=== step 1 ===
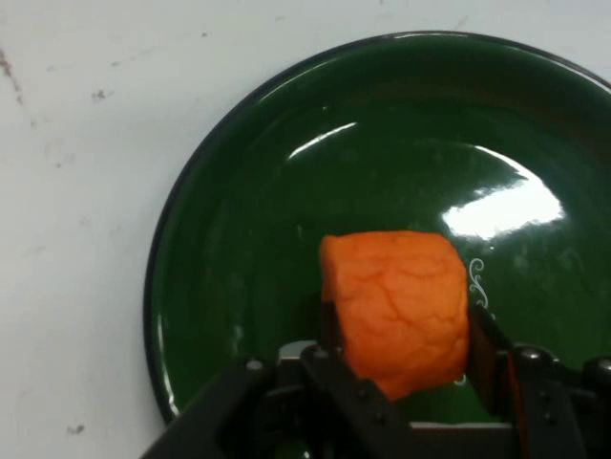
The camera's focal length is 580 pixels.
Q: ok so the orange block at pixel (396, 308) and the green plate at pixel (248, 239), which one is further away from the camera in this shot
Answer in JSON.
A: {"answer": "green plate"}
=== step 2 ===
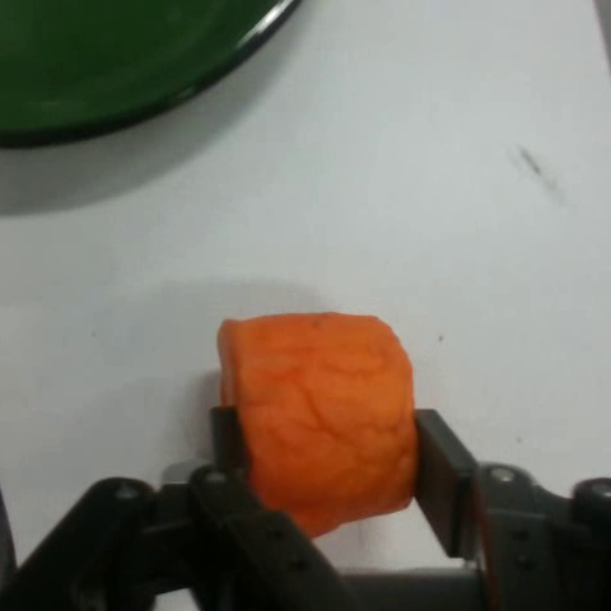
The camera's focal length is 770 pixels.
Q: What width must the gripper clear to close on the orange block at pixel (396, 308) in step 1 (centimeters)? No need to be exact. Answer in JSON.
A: {"answer_cm": 4}
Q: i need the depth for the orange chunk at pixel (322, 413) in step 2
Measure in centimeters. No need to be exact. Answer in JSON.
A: {"answer_cm": 17}
